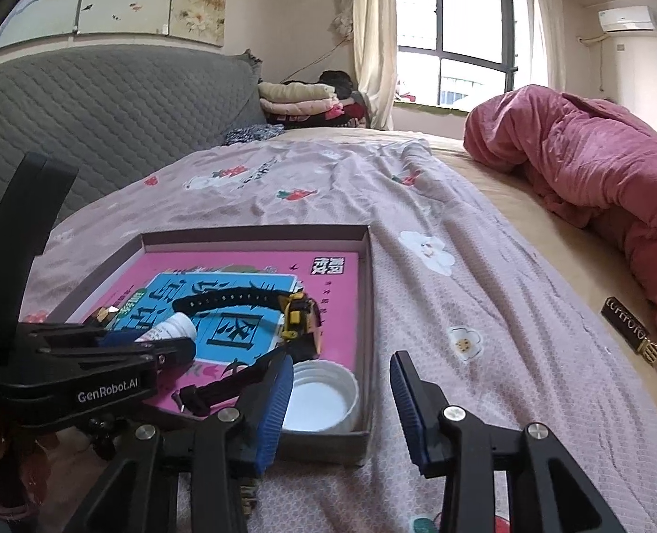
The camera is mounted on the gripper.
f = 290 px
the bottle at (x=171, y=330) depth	17.3 centimeters.
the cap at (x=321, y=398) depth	14.5 centimeters.
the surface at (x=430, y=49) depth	253.3 centimeters.
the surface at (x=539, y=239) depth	38.1 centimeters.
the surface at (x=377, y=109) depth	224.2 centimeters.
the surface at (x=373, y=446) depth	13.1 centimeters.
